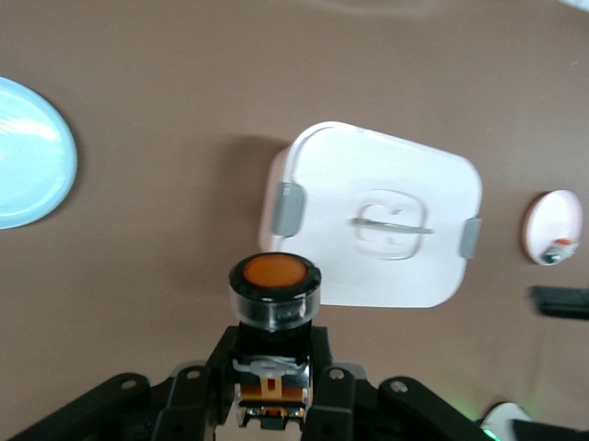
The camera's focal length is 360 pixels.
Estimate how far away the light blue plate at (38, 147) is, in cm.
44.7
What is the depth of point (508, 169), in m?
0.783
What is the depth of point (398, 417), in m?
0.101
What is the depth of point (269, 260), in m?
0.144
